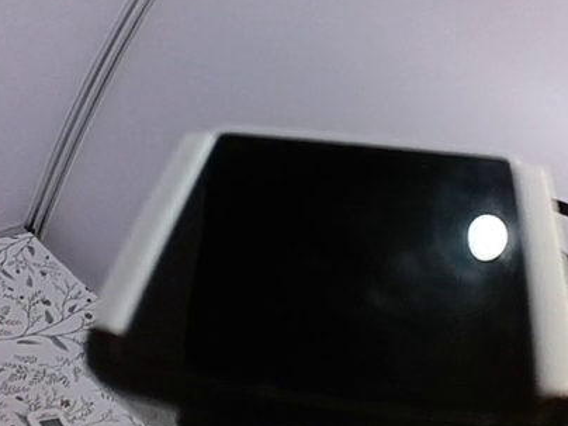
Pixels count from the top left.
The distance from the camera to the surface at x=26, y=69 is 64 centimetres.
From where the picture was taken, the surface at x=565, y=21 is about 59 centimetres away.
Of the two, the surface at x=376, y=69 and the surface at x=42, y=394, the one nearest the camera is the surface at x=42, y=394.
A straight line from the surface at x=565, y=21 to the surface at x=42, y=394 would be 91 centimetres long.
Between the surface at x=26, y=69 and the surface at x=108, y=3, the distance is 18 centimetres.
The actual distance between the surface at x=82, y=359 and the surface at x=480, y=17 is close to 78 centimetres.
The camera sees the surface at x=108, y=3 at a depth of 71 centimetres.
Along the camera's viewing axis, the surface at x=480, y=17 is 63 centimetres out.
